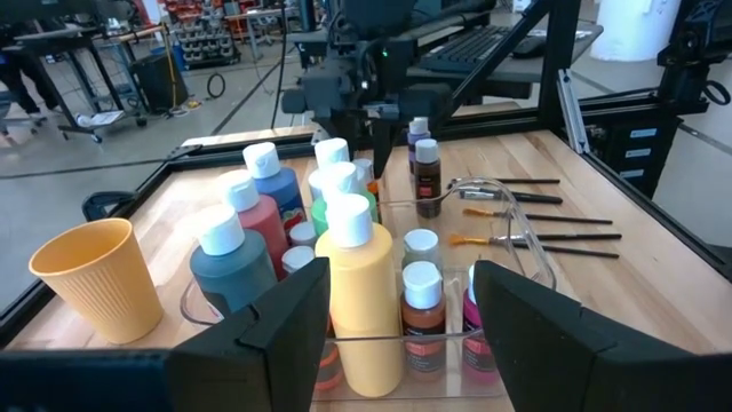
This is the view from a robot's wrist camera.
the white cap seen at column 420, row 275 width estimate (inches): 0.9
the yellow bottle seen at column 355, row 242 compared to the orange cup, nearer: yellow bottle
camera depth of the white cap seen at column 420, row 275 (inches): 10.1
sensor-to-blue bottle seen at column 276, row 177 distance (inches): 12.5
